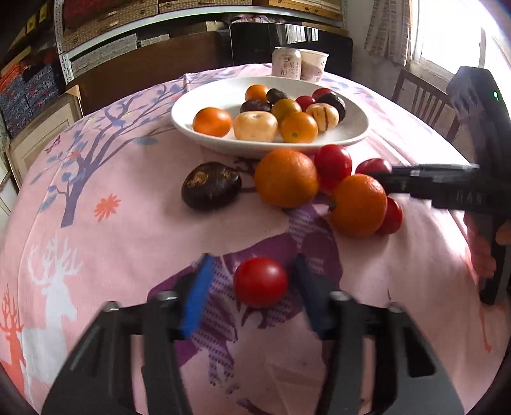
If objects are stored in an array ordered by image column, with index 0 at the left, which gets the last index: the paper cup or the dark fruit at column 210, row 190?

the paper cup

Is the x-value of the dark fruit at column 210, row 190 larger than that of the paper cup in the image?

no

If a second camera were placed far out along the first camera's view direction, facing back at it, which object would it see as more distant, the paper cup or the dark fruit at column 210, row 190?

the dark fruit

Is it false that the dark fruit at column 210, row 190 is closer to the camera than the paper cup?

no

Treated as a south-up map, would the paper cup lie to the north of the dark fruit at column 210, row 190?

no

